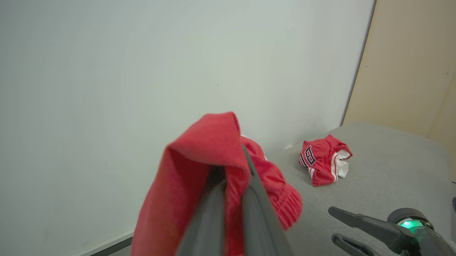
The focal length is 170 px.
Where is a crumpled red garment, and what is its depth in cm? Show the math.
Pixel: (322, 161)
Edge pixels: (304, 166), (351, 152)
Span in the image = sqrt((351 - 304)**2 + (166 - 152)**2) = 49 px
True span ~ 15.7 cm
Depth = focal length * true span / span in the image = 170 * 15.7 / 49 = 54.5 cm
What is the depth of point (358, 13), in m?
1.197
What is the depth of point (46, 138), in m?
0.421
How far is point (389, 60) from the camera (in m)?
1.229
